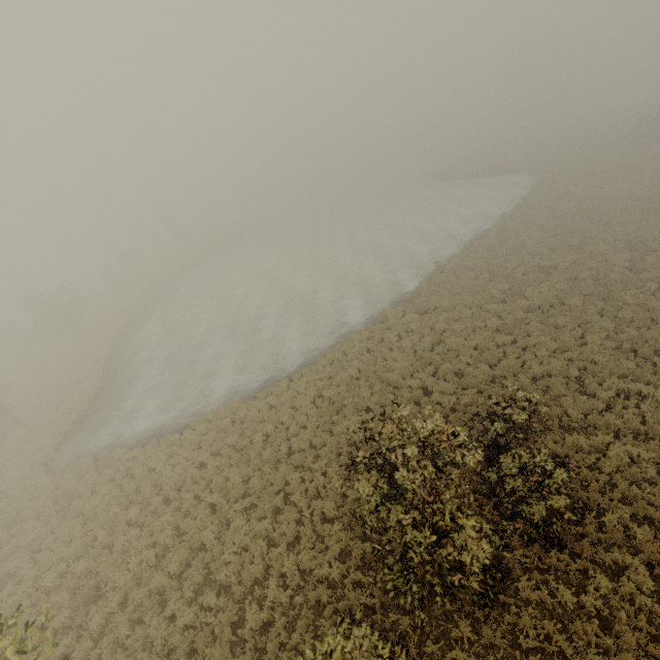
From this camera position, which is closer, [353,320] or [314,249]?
[353,320]

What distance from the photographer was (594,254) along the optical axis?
67.2 feet

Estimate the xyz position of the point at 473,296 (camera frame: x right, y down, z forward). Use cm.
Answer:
(884, -206, 2028)

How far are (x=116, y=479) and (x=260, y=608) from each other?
9784 mm

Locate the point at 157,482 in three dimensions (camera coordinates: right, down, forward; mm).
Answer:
(-7672, 6756, 14656)

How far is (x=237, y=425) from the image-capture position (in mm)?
16156

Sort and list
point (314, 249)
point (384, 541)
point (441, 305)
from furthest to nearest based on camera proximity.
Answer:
point (314, 249)
point (441, 305)
point (384, 541)

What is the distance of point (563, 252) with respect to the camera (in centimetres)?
2172

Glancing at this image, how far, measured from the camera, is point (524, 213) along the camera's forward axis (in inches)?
1156

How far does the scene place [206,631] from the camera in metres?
9.56

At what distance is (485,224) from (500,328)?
58.4ft

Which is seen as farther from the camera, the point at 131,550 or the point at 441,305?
the point at 441,305

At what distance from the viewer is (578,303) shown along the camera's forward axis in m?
16.6

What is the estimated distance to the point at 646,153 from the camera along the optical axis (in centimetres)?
3322

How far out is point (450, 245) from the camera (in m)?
29.1

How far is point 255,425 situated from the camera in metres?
15.9

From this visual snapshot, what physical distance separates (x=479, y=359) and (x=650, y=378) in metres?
5.85

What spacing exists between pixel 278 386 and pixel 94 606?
10601 millimetres

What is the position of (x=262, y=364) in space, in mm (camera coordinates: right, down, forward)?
(-4382, 2241, 21406)

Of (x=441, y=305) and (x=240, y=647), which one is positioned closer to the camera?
(x=240, y=647)

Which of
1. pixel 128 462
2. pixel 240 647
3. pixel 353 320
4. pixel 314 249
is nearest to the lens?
pixel 240 647
